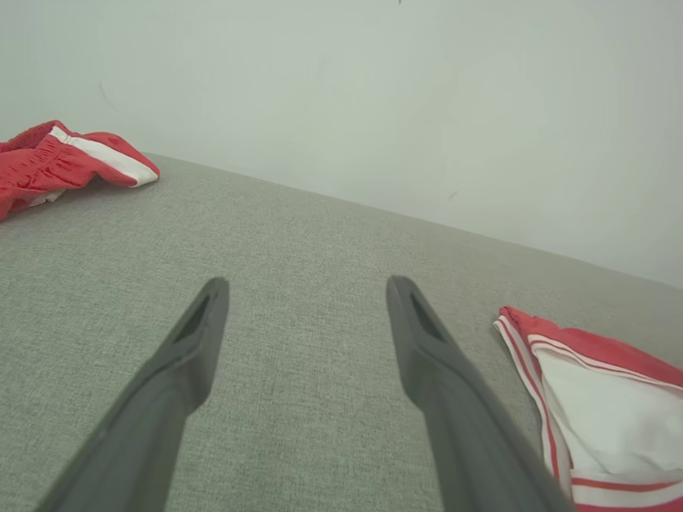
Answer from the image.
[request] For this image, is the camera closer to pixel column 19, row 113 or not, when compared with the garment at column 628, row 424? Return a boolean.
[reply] False
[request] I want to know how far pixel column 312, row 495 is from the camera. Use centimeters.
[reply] ~18.3 centimeters
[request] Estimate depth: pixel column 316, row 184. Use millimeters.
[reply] ~669 millimeters
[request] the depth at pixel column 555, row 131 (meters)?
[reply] ~0.652 meters
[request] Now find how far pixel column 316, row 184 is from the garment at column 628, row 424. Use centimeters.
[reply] ~52.9 centimeters
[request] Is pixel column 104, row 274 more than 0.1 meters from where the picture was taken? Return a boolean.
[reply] True
